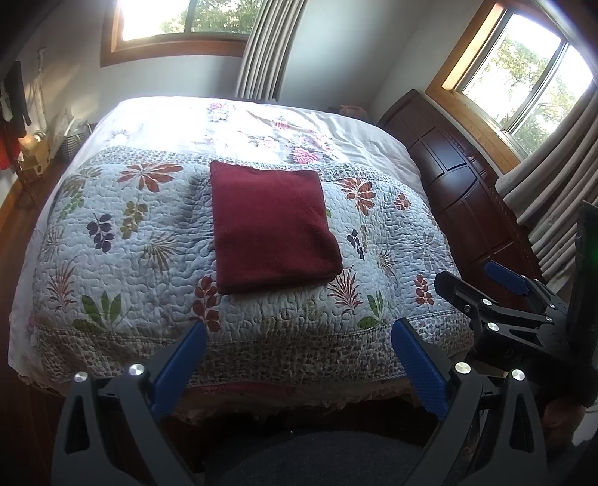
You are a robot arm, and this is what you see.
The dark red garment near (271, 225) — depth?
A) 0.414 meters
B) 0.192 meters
A)
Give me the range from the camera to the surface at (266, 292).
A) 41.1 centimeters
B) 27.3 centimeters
A)
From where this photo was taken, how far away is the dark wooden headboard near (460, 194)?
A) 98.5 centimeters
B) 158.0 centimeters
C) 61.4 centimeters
A)
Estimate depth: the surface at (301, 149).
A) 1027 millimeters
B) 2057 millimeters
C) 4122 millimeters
A)
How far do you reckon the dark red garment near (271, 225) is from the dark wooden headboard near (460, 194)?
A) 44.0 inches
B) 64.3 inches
A)
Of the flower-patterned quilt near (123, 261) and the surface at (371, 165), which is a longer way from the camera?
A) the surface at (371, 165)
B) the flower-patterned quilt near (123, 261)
A)
